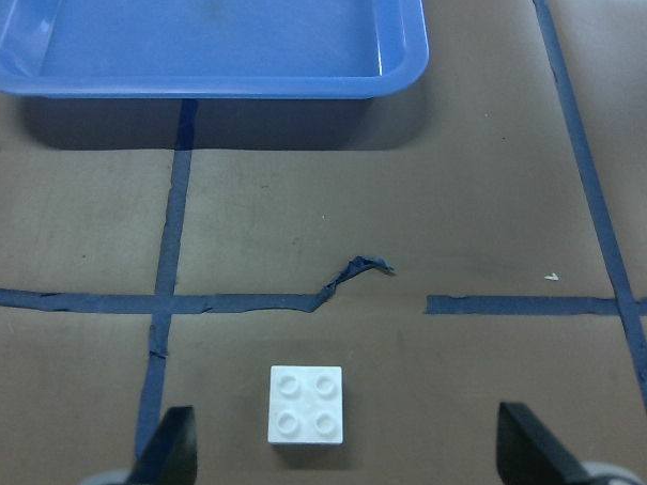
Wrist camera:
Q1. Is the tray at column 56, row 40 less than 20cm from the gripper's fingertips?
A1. No

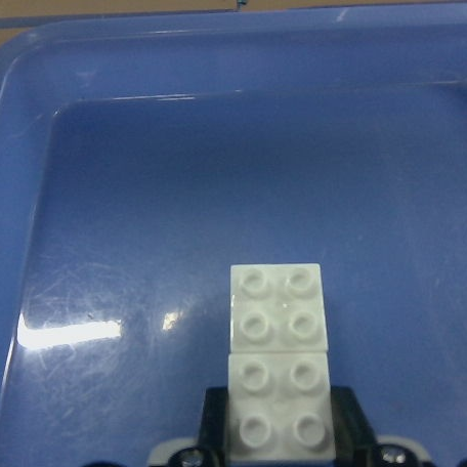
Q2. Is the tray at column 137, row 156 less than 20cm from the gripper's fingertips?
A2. Yes

